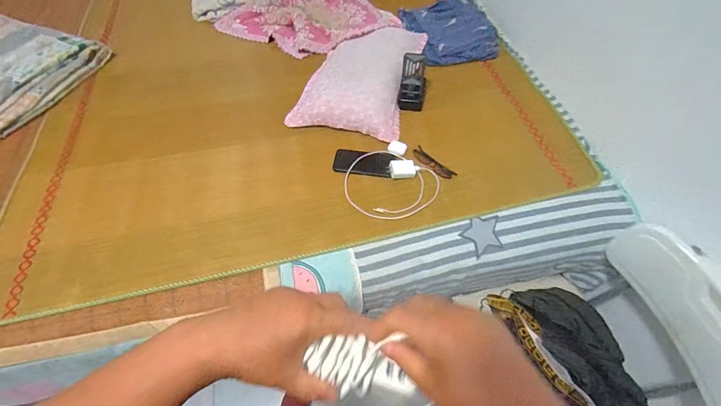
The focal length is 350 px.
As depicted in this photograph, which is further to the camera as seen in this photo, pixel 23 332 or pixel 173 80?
pixel 173 80

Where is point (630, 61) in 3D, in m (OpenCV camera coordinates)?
(0.725, -0.379, 0.945)

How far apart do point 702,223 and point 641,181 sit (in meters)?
0.167

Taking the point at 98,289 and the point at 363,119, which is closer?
the point at 98,289

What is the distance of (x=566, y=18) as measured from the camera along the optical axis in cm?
109.6

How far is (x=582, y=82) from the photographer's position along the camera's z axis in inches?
40.70

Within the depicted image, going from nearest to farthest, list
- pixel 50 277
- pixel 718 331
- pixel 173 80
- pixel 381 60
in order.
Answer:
pixel 718 331 < pixel 50 277 < pixel 381 60 < pixel 173 80

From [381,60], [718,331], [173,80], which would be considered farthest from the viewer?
[173,80]

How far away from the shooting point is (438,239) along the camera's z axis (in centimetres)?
82.1

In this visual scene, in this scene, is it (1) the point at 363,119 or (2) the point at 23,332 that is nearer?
(2) the point at 23,332

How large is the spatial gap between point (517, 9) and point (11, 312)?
1.654 metres

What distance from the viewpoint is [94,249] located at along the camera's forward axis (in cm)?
79.1

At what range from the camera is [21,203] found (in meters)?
0.864

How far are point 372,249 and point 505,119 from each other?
0.589 meters

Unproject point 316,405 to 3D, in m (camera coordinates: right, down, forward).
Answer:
(-0.137, 0.627, 1.092)

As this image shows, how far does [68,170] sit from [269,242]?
1.956 ft

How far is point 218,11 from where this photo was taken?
52.65 inches

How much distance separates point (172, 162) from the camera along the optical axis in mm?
971

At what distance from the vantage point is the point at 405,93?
1.058 metres

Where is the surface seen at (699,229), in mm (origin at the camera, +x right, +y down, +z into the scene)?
(785, 61, 815)

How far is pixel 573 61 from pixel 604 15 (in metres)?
0.133

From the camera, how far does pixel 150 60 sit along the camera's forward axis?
128.4 cm

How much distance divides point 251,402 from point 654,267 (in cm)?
124.9
